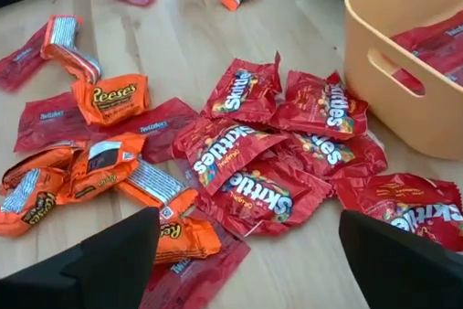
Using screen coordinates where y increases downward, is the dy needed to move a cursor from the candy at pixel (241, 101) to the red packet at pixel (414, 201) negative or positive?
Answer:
positive
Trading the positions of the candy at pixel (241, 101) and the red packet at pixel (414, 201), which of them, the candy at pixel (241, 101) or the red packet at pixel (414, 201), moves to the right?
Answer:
the candy
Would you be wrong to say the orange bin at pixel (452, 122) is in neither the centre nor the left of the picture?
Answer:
no
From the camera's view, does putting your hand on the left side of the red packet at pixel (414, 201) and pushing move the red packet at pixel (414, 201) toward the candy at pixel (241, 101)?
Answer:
no
